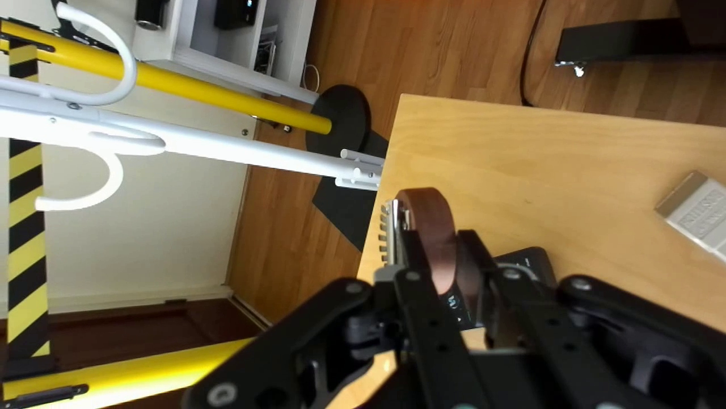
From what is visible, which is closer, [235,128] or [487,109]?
[487,109]

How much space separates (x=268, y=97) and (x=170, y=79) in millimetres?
703

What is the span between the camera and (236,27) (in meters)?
1.67

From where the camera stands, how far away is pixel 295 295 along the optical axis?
185.2 cm

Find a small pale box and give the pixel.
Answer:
(703,210)

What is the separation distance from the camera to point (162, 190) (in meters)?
1.92

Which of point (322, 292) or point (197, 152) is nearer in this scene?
point (322, 292)

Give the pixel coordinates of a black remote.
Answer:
[531,264]

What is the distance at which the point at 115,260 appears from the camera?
6.132 feet

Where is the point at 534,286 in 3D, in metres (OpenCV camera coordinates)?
(0.050, 0.023, 0.123)

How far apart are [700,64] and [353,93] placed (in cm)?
103.7

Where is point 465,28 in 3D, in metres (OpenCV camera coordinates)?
(0.309, -0.551, 1.286)

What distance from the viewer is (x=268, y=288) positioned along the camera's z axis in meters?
2.00

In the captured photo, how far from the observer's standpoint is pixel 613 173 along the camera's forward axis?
322 millimetres

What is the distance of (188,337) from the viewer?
1817mm

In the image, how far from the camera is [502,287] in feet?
0.39

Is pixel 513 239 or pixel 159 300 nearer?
pixel 513 239

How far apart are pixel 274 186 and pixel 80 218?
81.1cm

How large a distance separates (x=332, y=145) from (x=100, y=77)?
894 mm
